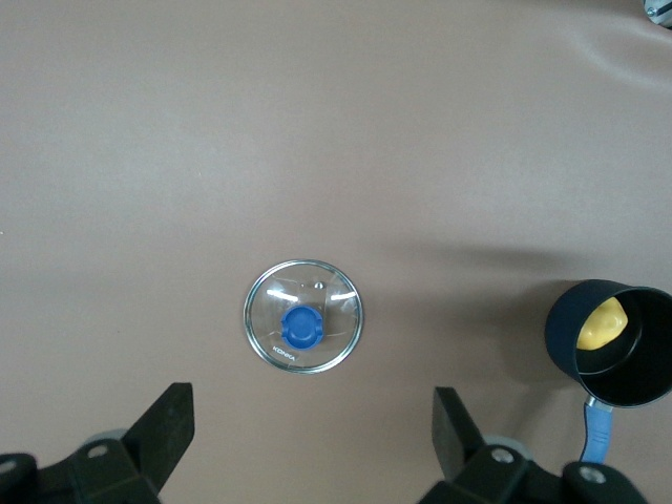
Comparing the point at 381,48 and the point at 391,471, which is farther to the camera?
the point at 391,471

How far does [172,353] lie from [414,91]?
1.672ft

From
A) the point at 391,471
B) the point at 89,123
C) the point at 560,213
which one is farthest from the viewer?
the point at 391,471

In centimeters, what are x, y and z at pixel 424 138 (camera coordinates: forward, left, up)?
(57.3, -12.1, 16.7)

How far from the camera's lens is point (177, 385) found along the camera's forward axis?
0.148 m

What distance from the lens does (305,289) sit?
591mm

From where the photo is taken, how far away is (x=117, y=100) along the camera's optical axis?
21.43 inches

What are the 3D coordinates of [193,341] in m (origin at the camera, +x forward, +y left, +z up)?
(0.593, 0.213, -0.125)

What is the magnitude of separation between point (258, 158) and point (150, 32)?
0.215m

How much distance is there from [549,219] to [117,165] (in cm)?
62.2

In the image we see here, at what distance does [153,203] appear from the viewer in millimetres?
565

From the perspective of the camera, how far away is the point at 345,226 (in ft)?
1.915

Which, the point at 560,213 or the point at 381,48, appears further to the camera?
the point at 560,213

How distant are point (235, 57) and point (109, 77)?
17.0 centimetres

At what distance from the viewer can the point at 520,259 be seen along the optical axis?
0.604 m

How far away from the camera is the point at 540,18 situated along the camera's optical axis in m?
0.561

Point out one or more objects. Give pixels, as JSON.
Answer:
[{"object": "glass lid", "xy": [302, 317]}]

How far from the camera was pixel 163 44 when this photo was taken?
1.766 ft
